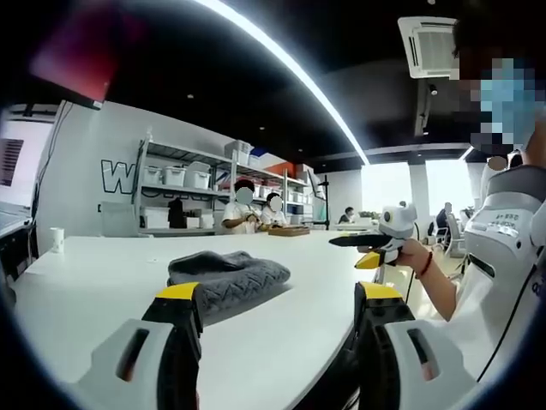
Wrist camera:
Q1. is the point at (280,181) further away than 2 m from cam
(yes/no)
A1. yes

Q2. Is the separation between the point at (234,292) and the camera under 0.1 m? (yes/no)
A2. no

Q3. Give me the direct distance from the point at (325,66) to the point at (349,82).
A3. approx. 0.53 m

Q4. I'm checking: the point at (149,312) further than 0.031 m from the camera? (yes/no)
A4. yes

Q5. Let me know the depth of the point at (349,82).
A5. approx. 2.15 m

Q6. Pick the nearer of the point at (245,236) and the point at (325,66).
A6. the point at (245,236)

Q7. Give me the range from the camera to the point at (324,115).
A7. approx. 3.09 m

